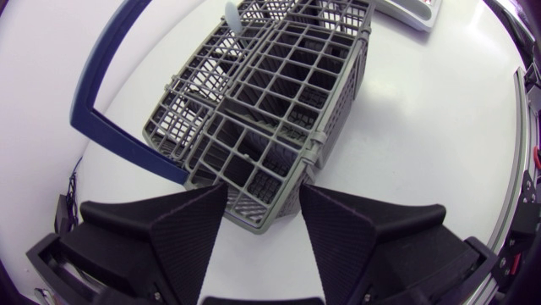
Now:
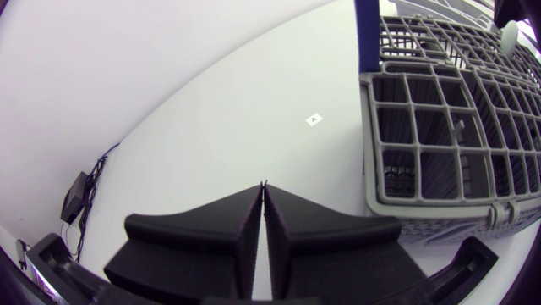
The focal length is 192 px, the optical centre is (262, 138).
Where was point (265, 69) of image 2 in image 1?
[176, 61]
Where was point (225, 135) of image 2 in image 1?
hidden
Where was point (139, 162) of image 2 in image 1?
[102, 165]
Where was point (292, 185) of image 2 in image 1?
hidden
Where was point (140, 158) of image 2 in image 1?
[102, 161]
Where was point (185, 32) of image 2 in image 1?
hidden
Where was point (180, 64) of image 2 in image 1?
[112, 73]
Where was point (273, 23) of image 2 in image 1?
[183, 13]
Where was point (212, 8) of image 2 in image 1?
hidden
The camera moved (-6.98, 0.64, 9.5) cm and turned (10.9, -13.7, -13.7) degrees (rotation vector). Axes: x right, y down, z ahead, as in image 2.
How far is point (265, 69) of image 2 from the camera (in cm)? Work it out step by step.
Match in image 1: (176, 61)
Lens distortion: too large to triangulate
Depth ≈ 36.0 cm
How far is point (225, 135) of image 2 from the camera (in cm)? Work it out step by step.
Match in image 1: hidden, so can't triangulate
Depth ≈ 29.0 cm
